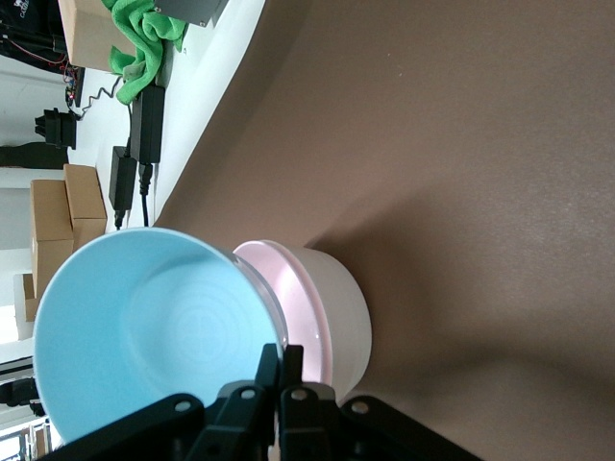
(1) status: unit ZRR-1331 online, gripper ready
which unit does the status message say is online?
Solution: it's unit ZRR-1331.
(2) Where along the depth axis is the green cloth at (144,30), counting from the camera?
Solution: 438 millimetres
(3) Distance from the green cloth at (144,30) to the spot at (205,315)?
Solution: 401 millimetres
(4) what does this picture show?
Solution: a gripper camera view of a light blue round container next to pink and white ones by a plain brown surface, with boxes, black adapters and a green cloth off to the side.
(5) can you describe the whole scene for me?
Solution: the view looks turned sideways, with a black gripper at the bottom edge in front of a light blue round container and pink and white ones beside it. a plain brownish surface fills most of the right side. on the left there's a white surface with cardboard boxes, black power adapters with cables and a bright green cloth.
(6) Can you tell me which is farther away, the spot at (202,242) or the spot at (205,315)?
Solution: the spot at (205,315)
